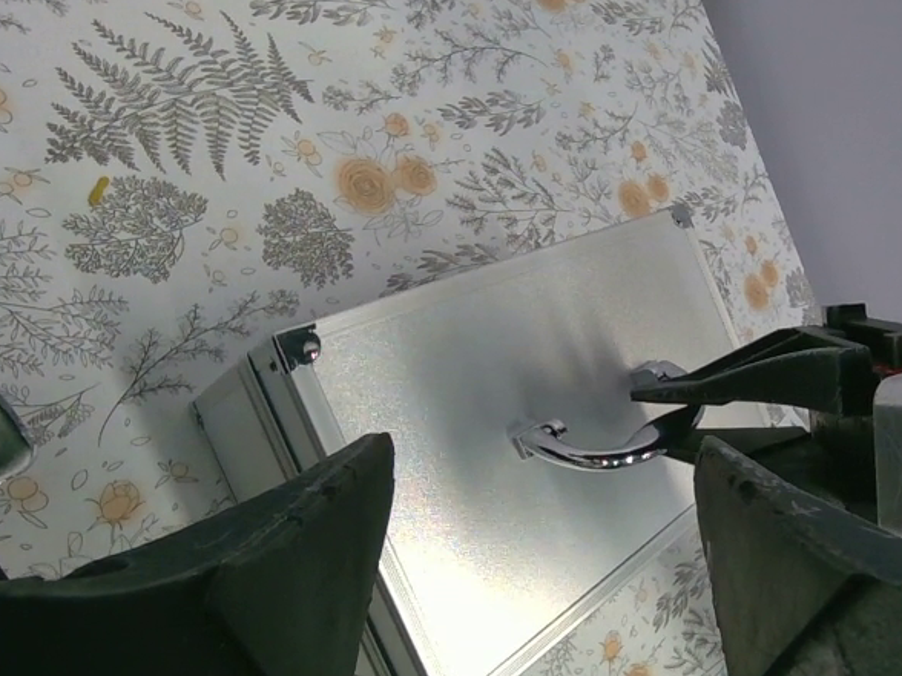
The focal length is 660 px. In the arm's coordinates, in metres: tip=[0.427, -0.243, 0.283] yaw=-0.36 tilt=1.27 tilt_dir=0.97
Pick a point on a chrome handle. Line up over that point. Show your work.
Chrome handle: pixel (537, 442)
Spot straight below the gripper: (237, 523)
Gap right in the image ≈ 0.074 m
Gap up in the image ≈ 0.027 m
Image right, in the arm's axes = (cos(yaw), sin(yaw)) = (cos(-0.36), sin(-0.36)) = (0.936, -0.352)
Image up, in the arm's axes = (-sin(yaw), cos(yaw)) = (0.352, 0.936)
Move = gap right · image right + gap up · image up = 0.074 · (0.936, -0.352) + 0.027 · (0.352, 0.936) = (0.079, -0.001) m
Target = tip + move = (0.427, -0.243) + (0.079, -0.001) = (0.506, -0.244) m
Distance to move = √(0.079² + (-0.001)²) = 0.079 m
Lined up to begin with (within 0.02 m)? 0.079 ≥ 0.02, so no
